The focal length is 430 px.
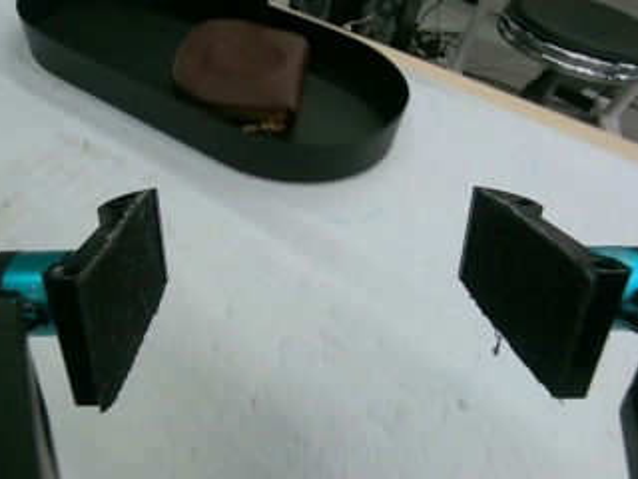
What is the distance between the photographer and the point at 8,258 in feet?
0.26

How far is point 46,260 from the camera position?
3.09 inches

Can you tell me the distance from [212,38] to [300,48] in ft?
0.20

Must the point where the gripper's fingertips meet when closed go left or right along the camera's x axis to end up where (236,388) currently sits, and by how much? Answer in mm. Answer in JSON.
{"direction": "left", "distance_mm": 31}

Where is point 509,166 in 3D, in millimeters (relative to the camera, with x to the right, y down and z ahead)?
(128, -49, 307)

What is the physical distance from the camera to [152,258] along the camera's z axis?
0.10 m

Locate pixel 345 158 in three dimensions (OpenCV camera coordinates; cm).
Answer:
(1.5, -4.6, 25.1)

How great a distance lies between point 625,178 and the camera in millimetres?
324

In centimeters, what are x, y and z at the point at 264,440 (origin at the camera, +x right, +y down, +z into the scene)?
(-2.0, 7.4, 15.8)

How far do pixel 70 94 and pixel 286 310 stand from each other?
0.692ft

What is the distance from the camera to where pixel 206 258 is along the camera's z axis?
207 millimetres

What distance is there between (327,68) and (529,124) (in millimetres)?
162

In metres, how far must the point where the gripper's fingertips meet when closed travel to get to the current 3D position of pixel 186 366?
0.09

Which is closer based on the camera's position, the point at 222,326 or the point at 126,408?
the point at 126,408

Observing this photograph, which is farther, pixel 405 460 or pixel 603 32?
pixel 603 32

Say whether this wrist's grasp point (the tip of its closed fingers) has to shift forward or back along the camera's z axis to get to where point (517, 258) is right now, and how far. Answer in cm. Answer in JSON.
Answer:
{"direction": "back", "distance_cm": 1.9}

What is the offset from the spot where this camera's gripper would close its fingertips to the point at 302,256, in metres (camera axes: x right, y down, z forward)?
(-0.007, 0.002, 0.107)

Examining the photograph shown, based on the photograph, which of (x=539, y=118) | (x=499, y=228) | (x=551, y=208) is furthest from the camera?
(x=539, y=118)

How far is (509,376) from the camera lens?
19.8cm

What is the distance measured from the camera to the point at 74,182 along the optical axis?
0.22 metres

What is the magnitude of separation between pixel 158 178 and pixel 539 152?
265 mm

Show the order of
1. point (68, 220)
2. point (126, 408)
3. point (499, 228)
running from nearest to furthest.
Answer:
point (499, 228), point (126, 408), point (68, 220)

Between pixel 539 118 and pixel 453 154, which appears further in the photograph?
pixel 539 118

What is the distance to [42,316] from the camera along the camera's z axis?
0.244ft

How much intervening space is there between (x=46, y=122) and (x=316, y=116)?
0.17m

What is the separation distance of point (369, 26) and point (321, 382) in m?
1.63

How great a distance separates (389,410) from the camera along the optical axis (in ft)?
0.58
